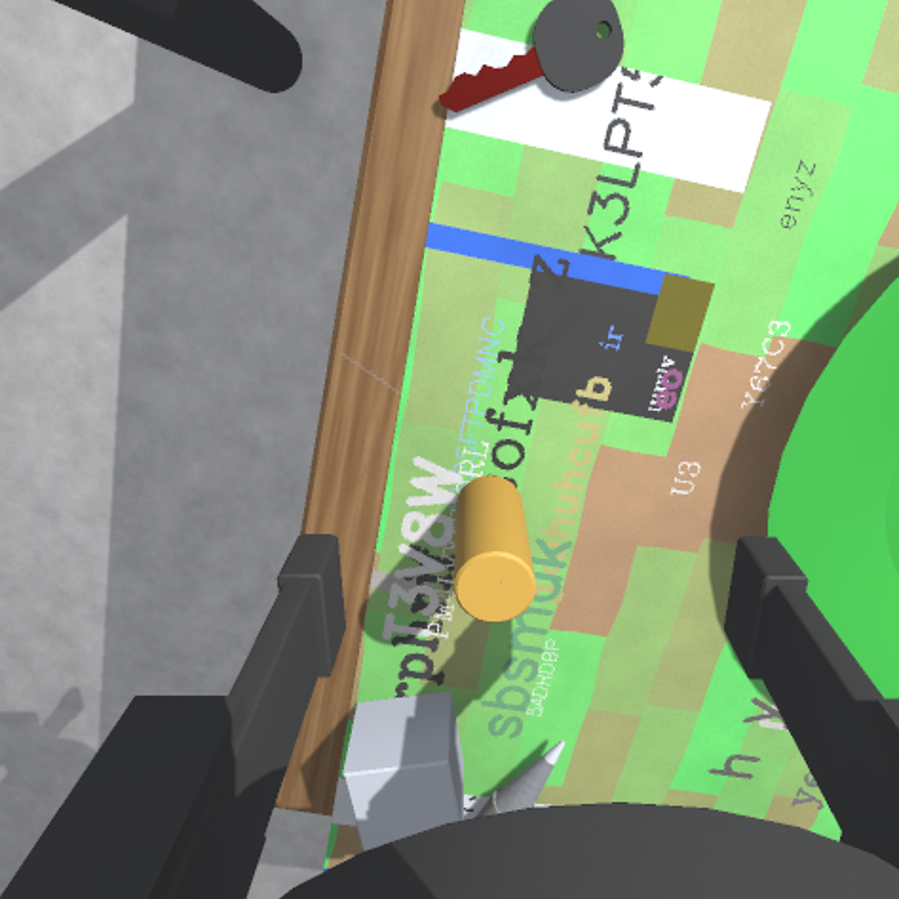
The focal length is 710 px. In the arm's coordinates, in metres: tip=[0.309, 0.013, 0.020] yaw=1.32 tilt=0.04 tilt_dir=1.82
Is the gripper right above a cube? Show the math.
Cube: at (403, 766)
Where the gripper would land: (513, 454)
Offset right in the picture ≈ -0.035 m
Offset up in the picture ≈ -0.094 m
Picture right, in the arm's axes = (cos(yaw), sin(yaw)) = (cos(1.32), sin(1.32)) = (0.248, 0.969)
Picture up, in the arm's axes = (-sin(yaw), cos(yaw)) = (-0.969, 0.248)
Move = offset right × picture right + offset up × picture up = -0.035 × (0.248, 0.969) + (-0.094) × (-0.969, 0.248) = (0.082, -0.057) m
Goal = tip + move = (0.309, 0.013) + (0.082, -0.057) = (0.391, -0.044) m
Distance to move = √(0.082² + (-0.057)²) = 0.100 m
Lined up (within 0.02 m)? 0.100 ≥ 0.02, so no
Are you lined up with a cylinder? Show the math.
Cylinder: at (493, 552)
Where the gripper would land: (513, 454)
Offset right in the picture ≈ -0.007 m
Offset up in the picture ≈ -0.007 m
Picture right, in the arm's axes = (cos(yaw), sin(yaw)) = (cos(1.32), sin(1.32)) = (0.248, 0.969)
Picture up, in the arm's axes = (-sin(yaw), cos(yaw)) = (-0.969, 0.248)
Move = offset right × picture right + offset up × picture up = -0.007 × (0.248, 0.969) + (-0.007) × (-0.969, 0.248) = (0.005, -0.009) m
Goal = tip + move = (0.309, 0.013) + (0.005, -0.009) = (0.314, 0.004) m
Distance to move = √(0.005² + (-0.009)²) = 0.010 m
Lined up (within 0.02 m)? 0.010 < 0.02, so yes
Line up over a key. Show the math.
Key: at (552, 54)
Where the gripper would land: (513, 454)
Offset right in the picture ≈ 0.008 m
Offset up in the picture ≈ 0.111 m
Picture right, in the arm's axes = (cos(yaw), sin(yaw)) = (cos(1.32), sin(1.32)) = (0.248, 0.969)
Picture up, in the arm's axes = (-sin(yaw), cos(yaw)) = (-0.969, 0.248)
Move = offset right × picture right + offset up × picture up = 0.008 × (0.248, 0.969) + 0.111 × (-0.969, 0.248) = (-0.106, 0.035) m
Goal = tip + move = (0.309, 0.013) + (-0.106, 0.035) = (0.203, 0.048) m
Distance to move = √((-0.106)² + 0.035²) = 0.112 m
Already lined up (within 0.02 m)? 0.112 ≥ 0.02, so no
